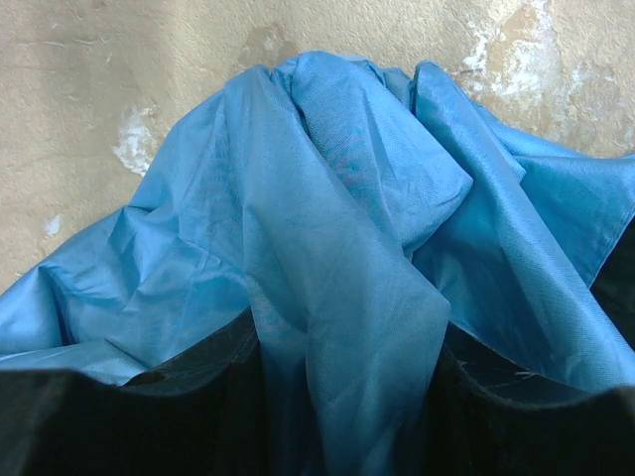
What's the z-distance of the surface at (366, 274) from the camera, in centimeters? around 7.7 centimeters
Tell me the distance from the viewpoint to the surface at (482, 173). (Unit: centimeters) around 9.0 centimeters
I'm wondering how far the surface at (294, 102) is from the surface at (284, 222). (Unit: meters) around 0.028 meters
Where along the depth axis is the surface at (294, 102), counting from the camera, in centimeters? around 9.3 centimeters
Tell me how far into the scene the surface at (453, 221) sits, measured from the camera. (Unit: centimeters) around 9.6 centimeters
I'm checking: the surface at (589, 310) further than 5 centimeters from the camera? yes
